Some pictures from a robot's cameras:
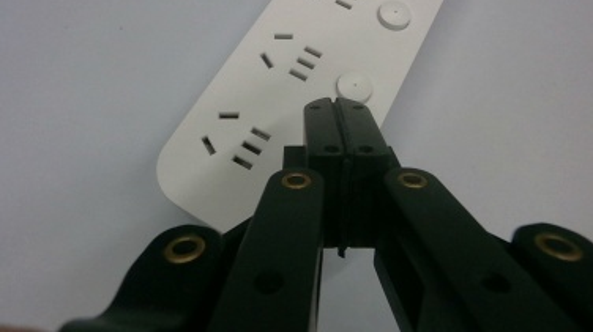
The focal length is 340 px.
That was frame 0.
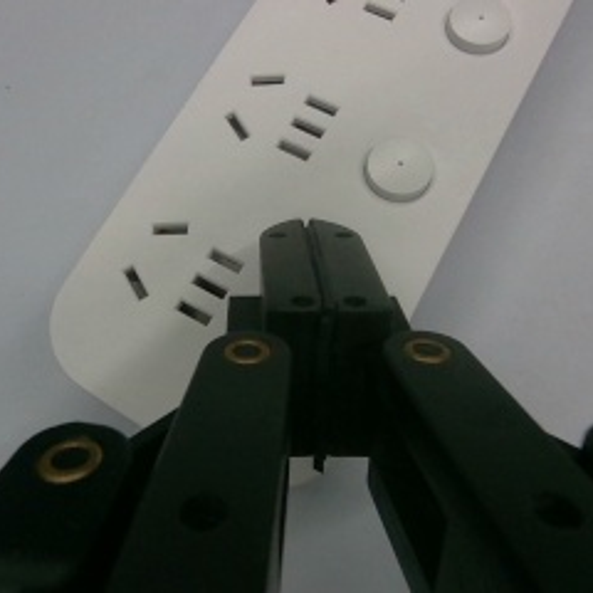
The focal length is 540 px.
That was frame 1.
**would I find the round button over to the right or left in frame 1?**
right

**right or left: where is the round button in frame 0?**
right

